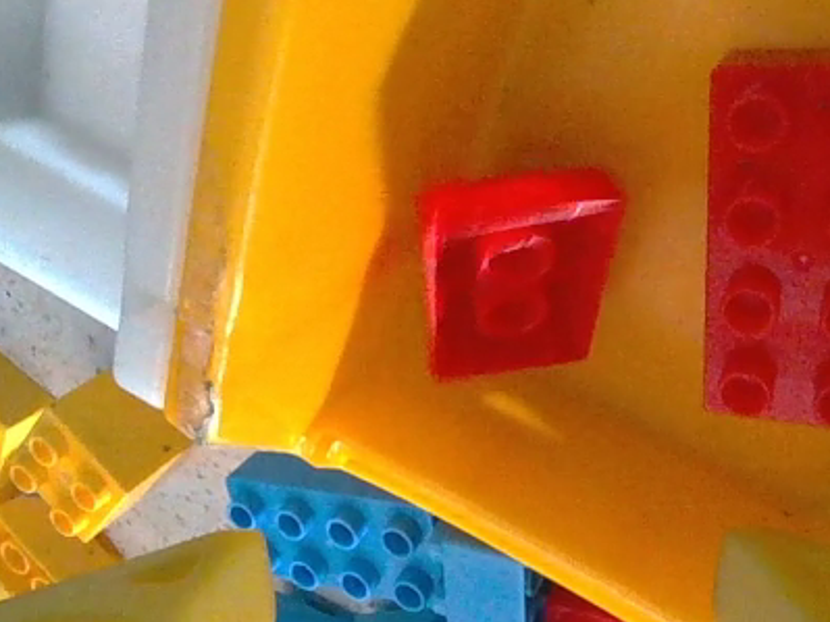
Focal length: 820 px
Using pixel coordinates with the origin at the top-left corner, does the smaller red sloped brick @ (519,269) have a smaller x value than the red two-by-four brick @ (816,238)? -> yes
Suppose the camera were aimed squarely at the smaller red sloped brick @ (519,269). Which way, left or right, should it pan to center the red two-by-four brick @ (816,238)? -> right
